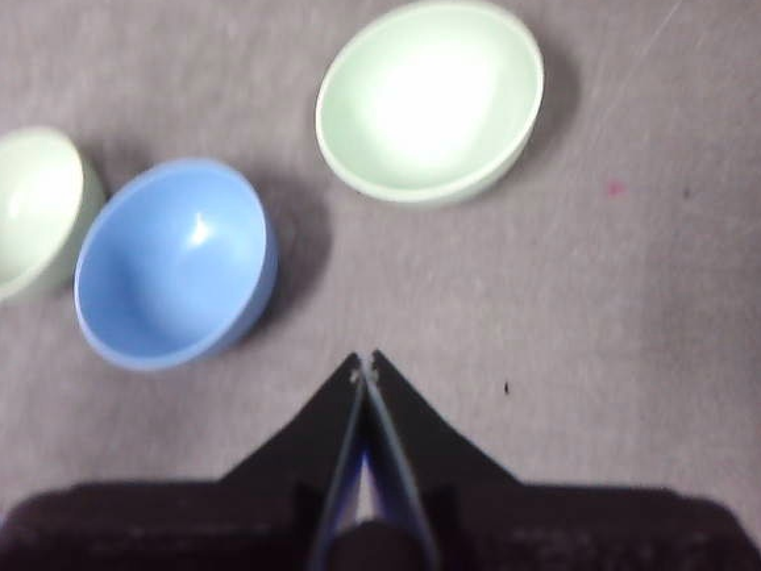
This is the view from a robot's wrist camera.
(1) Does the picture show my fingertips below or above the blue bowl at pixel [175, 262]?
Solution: Below.
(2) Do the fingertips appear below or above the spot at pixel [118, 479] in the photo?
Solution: Above.
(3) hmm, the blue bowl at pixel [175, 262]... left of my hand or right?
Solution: left
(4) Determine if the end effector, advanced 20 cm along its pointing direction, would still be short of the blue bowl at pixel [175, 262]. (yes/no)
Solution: Yes.
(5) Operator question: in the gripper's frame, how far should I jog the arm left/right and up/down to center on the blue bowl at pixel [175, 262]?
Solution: Left 13.7 cm / down 9.0 cm.
